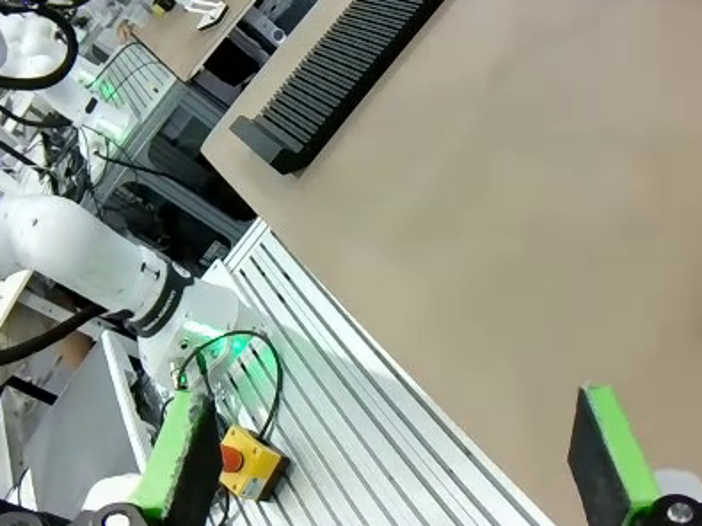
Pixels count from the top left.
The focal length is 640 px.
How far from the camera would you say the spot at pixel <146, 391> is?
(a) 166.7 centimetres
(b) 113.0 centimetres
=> (b) 113.0 centimetres
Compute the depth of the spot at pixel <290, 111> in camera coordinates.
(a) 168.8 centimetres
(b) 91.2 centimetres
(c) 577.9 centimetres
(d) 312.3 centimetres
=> (b) 91.2 centimetres
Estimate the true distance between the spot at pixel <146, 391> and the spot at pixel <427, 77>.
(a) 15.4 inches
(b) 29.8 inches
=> (b) 29.8 inches
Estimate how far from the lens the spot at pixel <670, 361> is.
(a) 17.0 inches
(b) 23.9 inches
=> (a) 17.0 inches
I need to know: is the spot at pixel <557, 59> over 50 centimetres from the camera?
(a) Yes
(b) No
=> (a) Yes
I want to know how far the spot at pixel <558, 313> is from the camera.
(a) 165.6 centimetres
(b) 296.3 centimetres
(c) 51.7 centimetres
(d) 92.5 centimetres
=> (c) 51.7 centimetres
